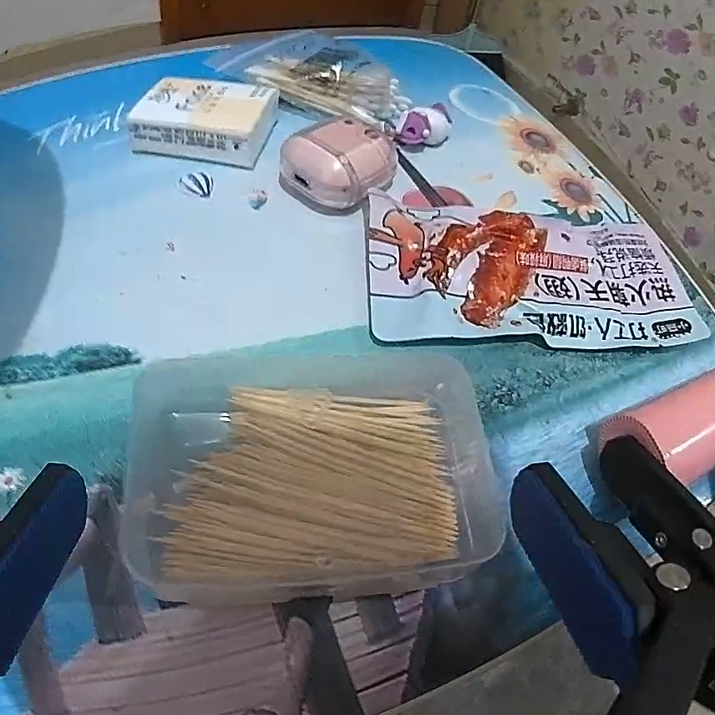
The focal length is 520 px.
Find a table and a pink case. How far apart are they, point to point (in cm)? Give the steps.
Table: at (99, 287), depth ~ 18.6 cm
Pink case: at (337, 158), depth ~ 19.9 cm
Difference across the image ~ 10.5 cm
Depth difference = 19.9 - 18.6 = 1.3 cm
Distance = sqrt(difference across the image**2 + depth difference**2) = sqrt(10.5**2 + 1.3**2) = 10.6 cm
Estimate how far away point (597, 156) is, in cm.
113.4
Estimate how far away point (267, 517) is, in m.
0.14
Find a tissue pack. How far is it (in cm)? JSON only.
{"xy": [204, 120], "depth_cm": 21.9}
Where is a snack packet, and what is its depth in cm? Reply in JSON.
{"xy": [525, 279], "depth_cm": 19.6}
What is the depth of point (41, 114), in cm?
25.9
